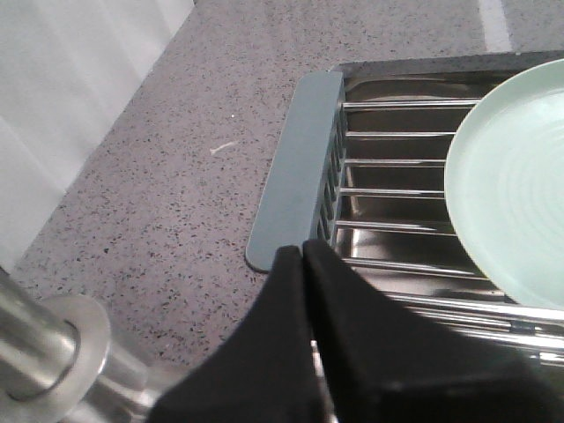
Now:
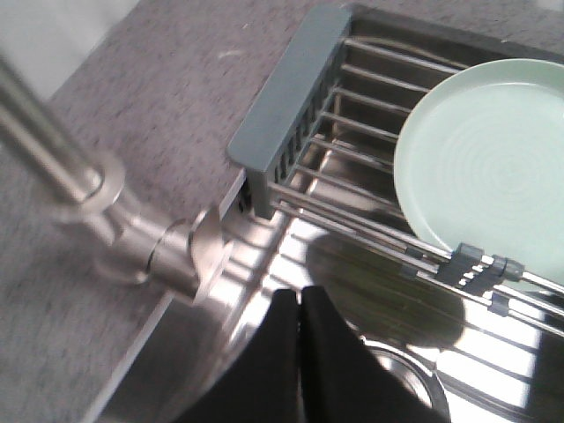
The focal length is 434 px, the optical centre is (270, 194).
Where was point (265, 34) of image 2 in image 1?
[256, 119]
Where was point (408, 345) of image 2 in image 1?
out of view
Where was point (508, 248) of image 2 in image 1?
out of view
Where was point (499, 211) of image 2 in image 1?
out of view
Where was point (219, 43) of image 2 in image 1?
[208, 141]
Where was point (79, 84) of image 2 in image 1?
[57, 226]
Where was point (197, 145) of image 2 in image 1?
[209, 260]
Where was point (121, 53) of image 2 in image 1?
[101, 180]
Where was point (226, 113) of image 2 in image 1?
[234, 213]
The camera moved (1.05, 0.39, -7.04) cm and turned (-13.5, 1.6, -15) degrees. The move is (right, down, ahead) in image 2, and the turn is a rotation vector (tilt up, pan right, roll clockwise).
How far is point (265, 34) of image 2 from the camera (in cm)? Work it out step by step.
In image 1: (256, 119)
Lens distortion: small
With the camera's turn undone = (256, 119) rotated by (13.5, -1.6, 15) degrees = (278, 5)
Shift in y = 5 - 34 = -29 px
Pixels from centre = 5 - 194 = -189 px
Depth = (focal length * move down - pixels from centre * move ahead) / shift = (434 * 0.39 - (-189) * (-7.04)) / (-29) = (169.26 - 1330.56) / (-29) = -1161.3 / (-29) = 40.0 cm
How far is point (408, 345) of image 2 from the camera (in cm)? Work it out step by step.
In image 1: out of view, so can't triangulate
Depth: about 45.2 cm
